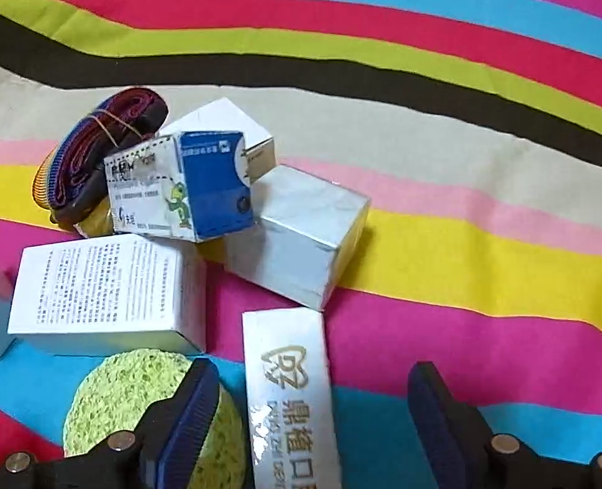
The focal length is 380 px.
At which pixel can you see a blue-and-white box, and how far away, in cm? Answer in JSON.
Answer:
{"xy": [181, 191], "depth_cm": 10.9}

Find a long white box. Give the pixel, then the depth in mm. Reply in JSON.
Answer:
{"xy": [292, 414], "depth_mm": 126}

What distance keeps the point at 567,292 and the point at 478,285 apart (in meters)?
0.051

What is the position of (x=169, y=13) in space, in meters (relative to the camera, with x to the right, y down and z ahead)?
(-0.125, -0.220, 0.300)

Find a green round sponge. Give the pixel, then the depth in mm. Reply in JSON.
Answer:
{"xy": [112, 421], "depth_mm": 126}

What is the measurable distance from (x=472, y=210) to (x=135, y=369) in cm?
17.5

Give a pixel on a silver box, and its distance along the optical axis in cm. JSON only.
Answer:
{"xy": [299, 234], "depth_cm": 13.2}

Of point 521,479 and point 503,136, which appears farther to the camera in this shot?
point 503,136

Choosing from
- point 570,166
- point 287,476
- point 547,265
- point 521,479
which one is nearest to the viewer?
point 521,479

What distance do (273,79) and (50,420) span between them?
244 millimetres

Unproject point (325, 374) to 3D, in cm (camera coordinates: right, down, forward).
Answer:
(0.9, 4.7, 13.4)

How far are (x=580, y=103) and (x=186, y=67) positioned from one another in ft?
1.043

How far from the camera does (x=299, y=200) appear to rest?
0.462 feet

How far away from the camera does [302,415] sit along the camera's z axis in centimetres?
12.6

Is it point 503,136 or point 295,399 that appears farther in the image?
point 503,136

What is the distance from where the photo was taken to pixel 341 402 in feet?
0.468

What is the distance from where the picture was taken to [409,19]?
0.287 meters

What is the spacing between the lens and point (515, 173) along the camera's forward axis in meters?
0.198

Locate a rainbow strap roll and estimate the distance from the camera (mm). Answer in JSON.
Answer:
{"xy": [94, 146], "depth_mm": 160}

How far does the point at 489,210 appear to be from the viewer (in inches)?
7.28

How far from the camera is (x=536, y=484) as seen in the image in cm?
5.5

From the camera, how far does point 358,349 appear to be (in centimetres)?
15.3
